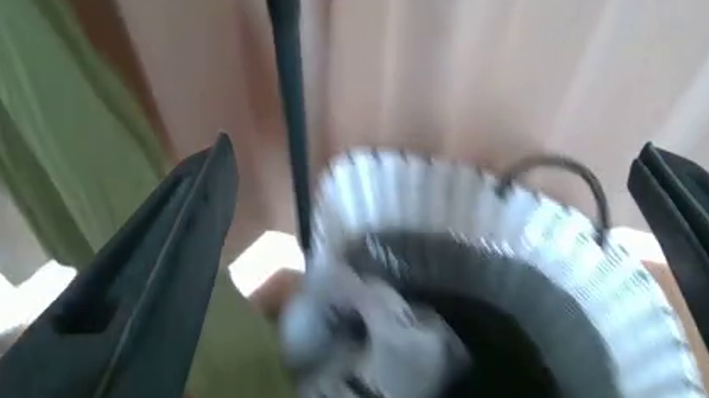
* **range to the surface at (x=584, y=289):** 70 cm
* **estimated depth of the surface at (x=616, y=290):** 65 cm
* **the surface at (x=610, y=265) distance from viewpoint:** 65 cm
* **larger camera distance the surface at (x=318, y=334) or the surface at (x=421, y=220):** The surface at (x=421, y=220)
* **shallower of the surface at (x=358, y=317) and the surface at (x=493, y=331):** The surface at (x=358, y=317)
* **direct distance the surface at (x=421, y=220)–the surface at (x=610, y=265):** 27 cm
